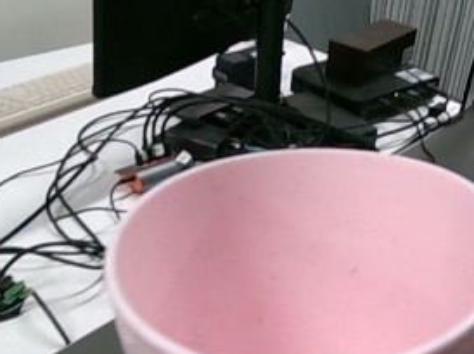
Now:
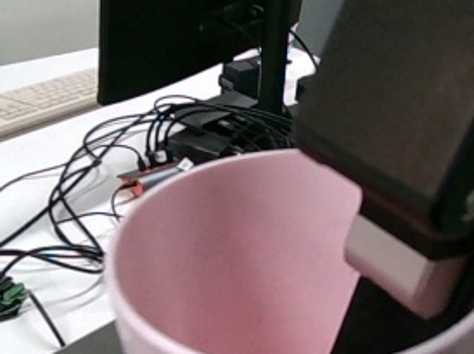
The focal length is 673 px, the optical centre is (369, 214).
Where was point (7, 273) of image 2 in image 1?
[7, 272]
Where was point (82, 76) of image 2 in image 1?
[73, 73]
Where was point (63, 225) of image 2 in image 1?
[61, 221]
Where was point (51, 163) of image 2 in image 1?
[45, 160]
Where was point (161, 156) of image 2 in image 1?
[159, 149]
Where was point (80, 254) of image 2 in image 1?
[81, 250]
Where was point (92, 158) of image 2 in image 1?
[88, 153]
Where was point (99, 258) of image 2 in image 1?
[100, 253]
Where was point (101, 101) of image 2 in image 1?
[96, 93]
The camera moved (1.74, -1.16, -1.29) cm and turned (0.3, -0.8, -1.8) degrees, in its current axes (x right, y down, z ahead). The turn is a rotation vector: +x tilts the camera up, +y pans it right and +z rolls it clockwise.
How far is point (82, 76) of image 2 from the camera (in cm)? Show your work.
Match in image 1: (73, 73)
Lens distortion: small
Corrected for the turn = (73, 73) rotated by (-0.3, 0.8, 1.8) degrees = (89, 68)
Parallax in y = 68 − 76 = -8 px, too small to triangulate
Estimated depth ≈ 122.2 cm
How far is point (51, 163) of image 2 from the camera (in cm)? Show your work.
Match in image 1: (45, 160)
Lens distortion: small
Corrected for the turn = (45, 160) rotated by (-0.3, 0.8, 1.8) degrees = (58, 154)
Parallax in y = 154 − 163 = -9 px, too small to triangulate
Estimated depth ≈ 98.4 cm
